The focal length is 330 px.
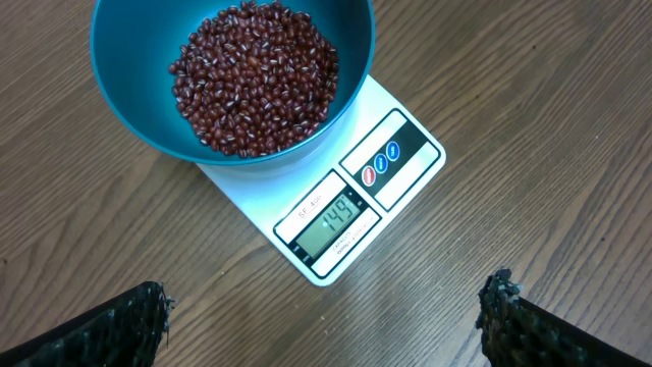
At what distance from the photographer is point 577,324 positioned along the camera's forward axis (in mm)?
263

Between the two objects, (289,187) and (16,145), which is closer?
(289,187)

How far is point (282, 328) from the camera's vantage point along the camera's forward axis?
0.26m

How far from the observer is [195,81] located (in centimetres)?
24.3

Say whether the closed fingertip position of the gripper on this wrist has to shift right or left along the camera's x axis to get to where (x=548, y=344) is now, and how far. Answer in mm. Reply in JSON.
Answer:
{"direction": "right", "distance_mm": 48}

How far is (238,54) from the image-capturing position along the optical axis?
0.24 m

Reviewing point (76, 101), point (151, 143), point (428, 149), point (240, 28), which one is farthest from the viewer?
point (76, 101)

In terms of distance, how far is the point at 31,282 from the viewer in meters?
0.26

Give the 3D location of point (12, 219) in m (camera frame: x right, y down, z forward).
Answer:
(-0.262, 0.029, 0.273)

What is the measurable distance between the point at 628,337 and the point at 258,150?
325 mm

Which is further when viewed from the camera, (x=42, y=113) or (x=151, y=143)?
(x=42, y=113)

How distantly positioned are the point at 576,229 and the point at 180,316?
0.33 m

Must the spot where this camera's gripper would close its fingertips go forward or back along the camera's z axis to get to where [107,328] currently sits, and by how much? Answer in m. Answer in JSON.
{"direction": "back", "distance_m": 0.023}

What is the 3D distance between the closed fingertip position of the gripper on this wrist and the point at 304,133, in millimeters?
159

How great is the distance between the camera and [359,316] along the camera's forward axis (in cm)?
26.3

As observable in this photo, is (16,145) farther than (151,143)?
Yes

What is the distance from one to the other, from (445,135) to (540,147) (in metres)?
0.09

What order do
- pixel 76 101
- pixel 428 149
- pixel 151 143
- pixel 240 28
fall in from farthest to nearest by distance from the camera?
pixel 76 101 → pixel 428 149 → pixel 240 28 → pixel 151 143

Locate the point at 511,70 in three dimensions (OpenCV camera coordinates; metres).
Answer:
(0.170, -0.105, 0.303)

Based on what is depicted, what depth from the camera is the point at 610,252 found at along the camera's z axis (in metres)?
0.27

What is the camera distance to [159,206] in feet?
0.91

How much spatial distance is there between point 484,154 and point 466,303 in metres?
0.13

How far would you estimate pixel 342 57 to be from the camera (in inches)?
9.70

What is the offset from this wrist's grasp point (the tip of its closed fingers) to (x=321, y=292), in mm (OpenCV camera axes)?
(-4, 53, 170)

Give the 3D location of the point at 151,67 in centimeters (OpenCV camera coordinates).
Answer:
(-12.6, -8.4, 23.5)

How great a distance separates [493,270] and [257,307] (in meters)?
0.19

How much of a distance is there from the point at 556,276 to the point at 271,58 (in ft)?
0.94
